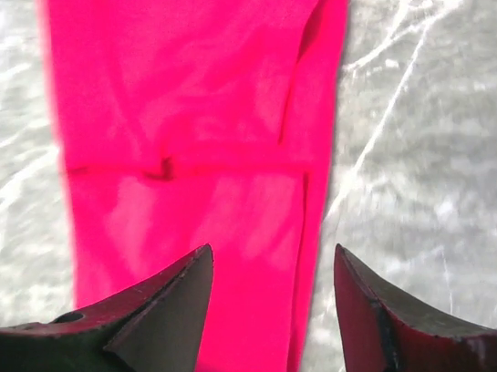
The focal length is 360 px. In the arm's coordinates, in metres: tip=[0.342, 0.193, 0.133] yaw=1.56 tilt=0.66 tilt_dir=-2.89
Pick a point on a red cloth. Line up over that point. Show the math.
Red cloth: pixel (192, 98)
Going straight down, the gripper lands at: (311, 197)
Gap right in the image ≈ -0.085 m
Gap up in the image ≈ 0.069 m
Image right, in the arm's axes = (cos(yaw), sin(yaw)) = (cos(1.56), sin(1.56)) = (0.011, 1.000)
Image up, in the arm's axes = (-sin(yaw), cos(yaw)) = (-1.000, 0.011)
Move = gap right · image right + gap up · image up = -0.085 · (0.011, 1.000) + 0.069 · (-1.000, 0.011) = (-0.070, -0.084) m
Goal = tip + move = (0.342, 0.193) + (-0.070, -0.084) = (0.272, 0.109) m
Distance to move = √((-0.070)² + (-0.084)²) = 0.109 m
Already lined up (within 0.02 m)? 0.109 ≥ 0.02, so no
